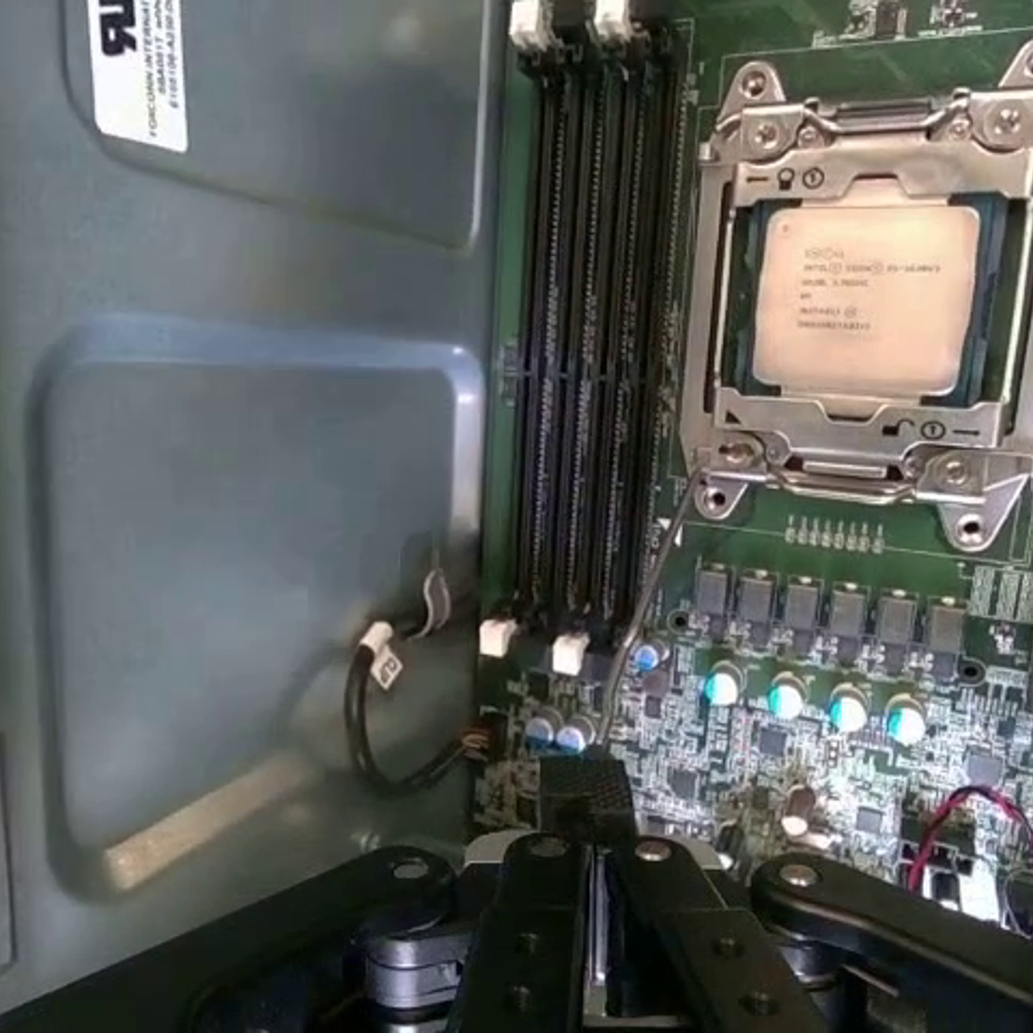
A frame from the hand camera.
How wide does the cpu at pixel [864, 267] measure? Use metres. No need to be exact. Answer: ~0.04 m
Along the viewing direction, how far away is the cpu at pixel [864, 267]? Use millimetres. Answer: ~177 mm
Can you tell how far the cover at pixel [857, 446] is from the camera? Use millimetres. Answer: ~185 mm
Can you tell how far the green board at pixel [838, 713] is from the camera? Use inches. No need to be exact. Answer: ~8 in
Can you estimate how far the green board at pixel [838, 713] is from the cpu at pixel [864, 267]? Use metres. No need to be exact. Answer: ~0.10 m
